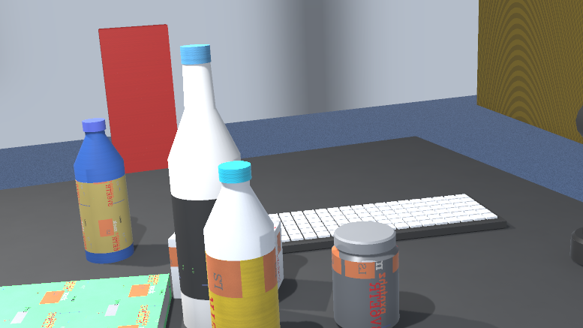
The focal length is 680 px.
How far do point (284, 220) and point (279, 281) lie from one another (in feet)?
0.63

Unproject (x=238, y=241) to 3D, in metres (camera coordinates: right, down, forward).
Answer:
(-0.047, 0.069, 0.601)

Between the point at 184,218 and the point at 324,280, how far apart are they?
22.6 centimetres

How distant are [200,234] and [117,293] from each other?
5.60 inches

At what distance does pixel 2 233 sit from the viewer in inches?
41.67

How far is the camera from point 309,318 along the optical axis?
0.74 metres

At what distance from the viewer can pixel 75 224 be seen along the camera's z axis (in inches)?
42.50

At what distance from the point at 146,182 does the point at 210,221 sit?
71.2 centimetres

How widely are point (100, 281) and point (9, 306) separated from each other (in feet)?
0.34

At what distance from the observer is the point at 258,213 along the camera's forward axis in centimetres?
61.5

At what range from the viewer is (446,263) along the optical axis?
86.8cm

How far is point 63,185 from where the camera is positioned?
51.51 inches

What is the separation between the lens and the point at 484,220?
971 mm

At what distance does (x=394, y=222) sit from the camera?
0.97 metres

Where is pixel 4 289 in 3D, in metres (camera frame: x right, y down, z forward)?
(-0.334, 0.146, 0.781)

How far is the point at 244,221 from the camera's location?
60.5 cm

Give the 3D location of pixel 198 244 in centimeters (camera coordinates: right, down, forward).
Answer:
(-9.6, 8.2, 69.3)

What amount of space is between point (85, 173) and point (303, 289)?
1.069ft
